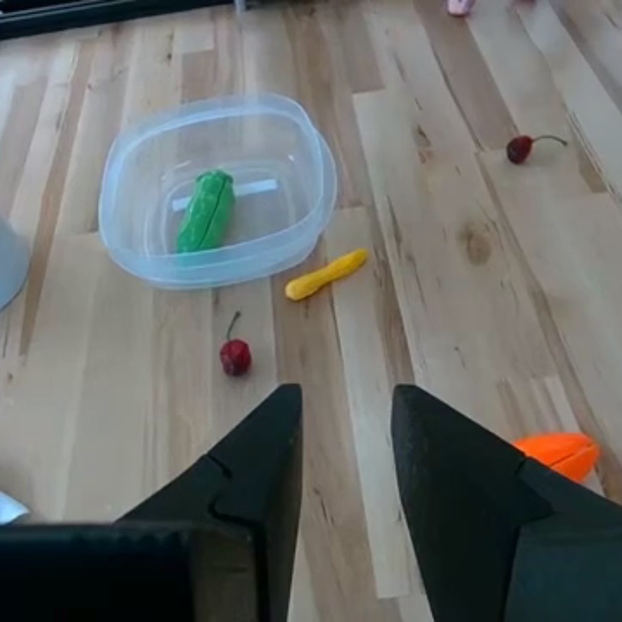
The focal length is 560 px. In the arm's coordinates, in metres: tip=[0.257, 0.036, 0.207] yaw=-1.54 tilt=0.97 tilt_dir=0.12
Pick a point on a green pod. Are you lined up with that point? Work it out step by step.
Green pod: pixel (206, 209)
Where the gripper would land if lowered vertically: (379, 600)
Offset right in the image ≈ -0.114 m
Offset up in the image ≈ 0.271 m
Image right, in the arm's axes = (cos(yaw), sin(yaw)) = (cos(-1.54), sin(-1.54)) = (0.031, -1.000)
Image up, in the arm's axes = (-sin(yaw), cos(yaw)) = (1.000, 0.031)
Move = offset right × image right + offset up × image up = -0.114 × (0.031, -1.000) + 0.271 × (1.000, 0.031) = (0.267, 0.122) m
New position = tip + move = (0.257, 0.036) + (0.267, 0.122) = (0.524, 0.158) m
Length of the move = √(0.267² + 0.122²) = 0.294 m
Lined up (within 0.02 m)? 0.294 ≥ 0.02, so no
